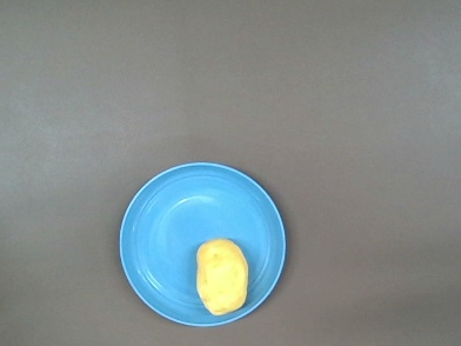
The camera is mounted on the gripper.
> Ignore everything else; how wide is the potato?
6.0 centimetres
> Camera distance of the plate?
56.3 centimetres
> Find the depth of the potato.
52.3 centimetres
